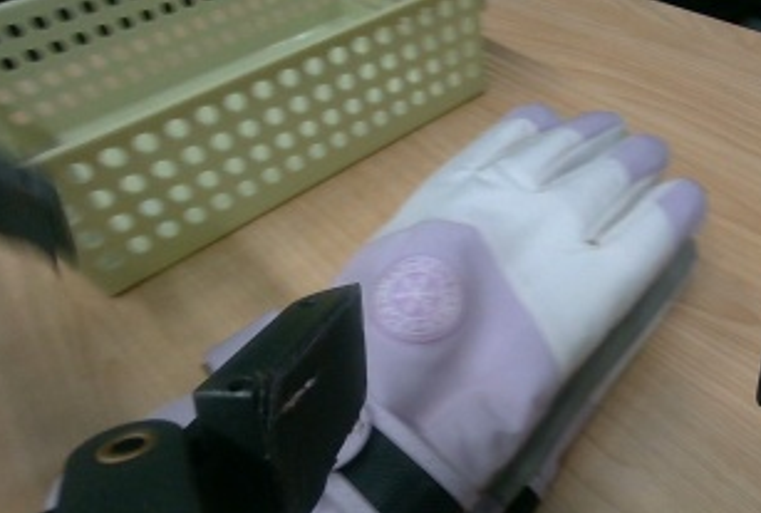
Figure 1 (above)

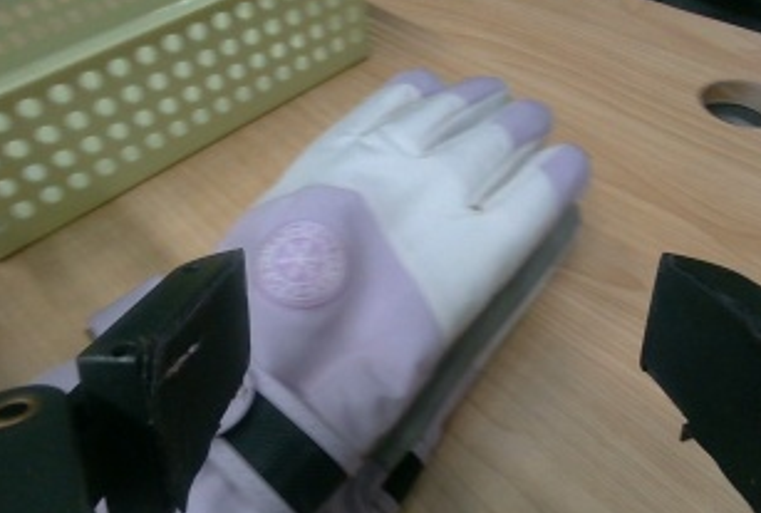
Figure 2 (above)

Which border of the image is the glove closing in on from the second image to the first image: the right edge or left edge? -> right edge
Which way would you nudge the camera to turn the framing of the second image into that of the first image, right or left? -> left
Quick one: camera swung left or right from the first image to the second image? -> right
